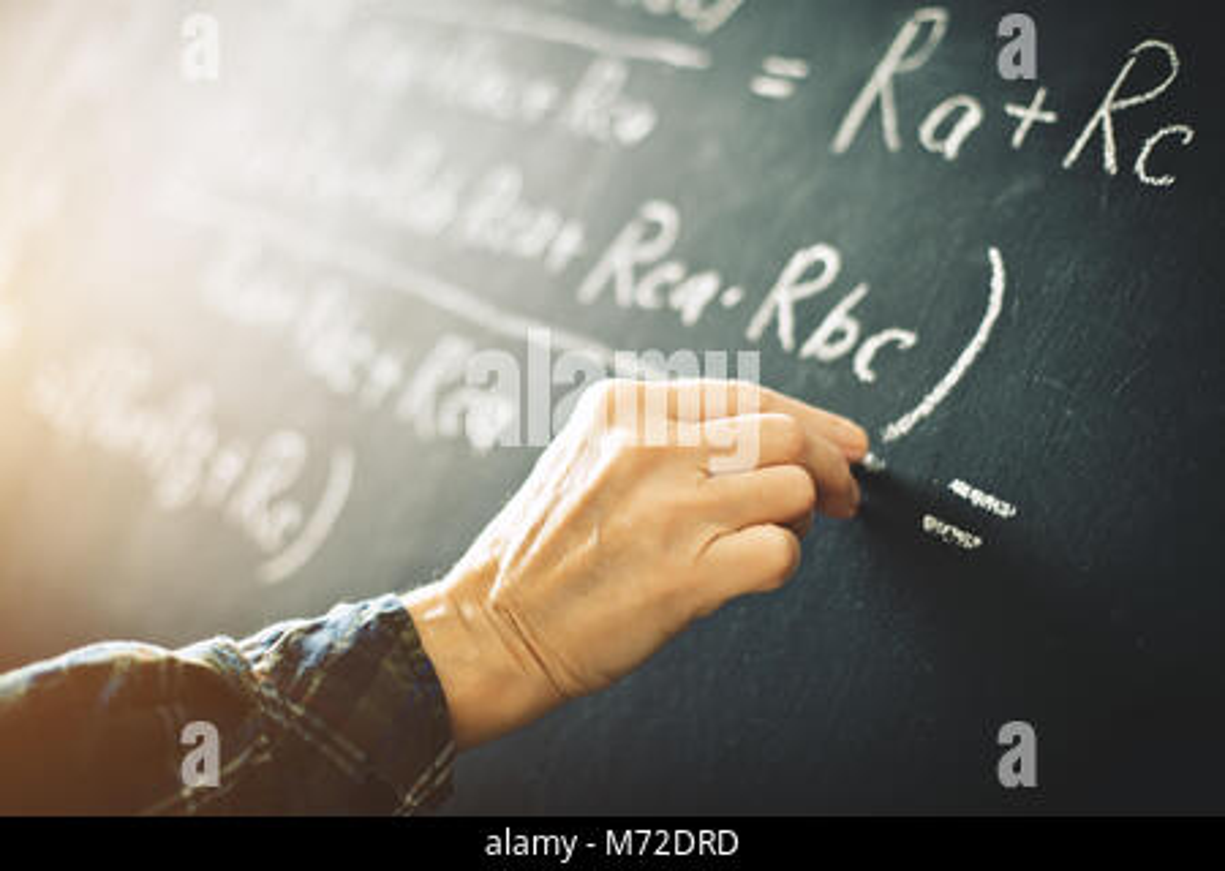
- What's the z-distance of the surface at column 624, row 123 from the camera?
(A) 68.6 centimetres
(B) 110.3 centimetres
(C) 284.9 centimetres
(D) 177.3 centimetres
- (A) 68.6 centimetres
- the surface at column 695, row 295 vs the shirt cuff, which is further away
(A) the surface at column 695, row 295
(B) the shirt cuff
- (A) the surface at column 695, row 295
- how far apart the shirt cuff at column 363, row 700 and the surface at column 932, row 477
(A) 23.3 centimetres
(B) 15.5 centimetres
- (A) 23.3 centimetres
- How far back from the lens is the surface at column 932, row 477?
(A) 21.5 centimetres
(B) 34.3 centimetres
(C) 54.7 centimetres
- (C) 54.7 centimetres
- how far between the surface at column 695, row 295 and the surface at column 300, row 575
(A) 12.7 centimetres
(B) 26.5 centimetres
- (B) 26.5 centimetres
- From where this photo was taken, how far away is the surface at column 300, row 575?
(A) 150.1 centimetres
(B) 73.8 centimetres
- (B) 73.8 centimetres
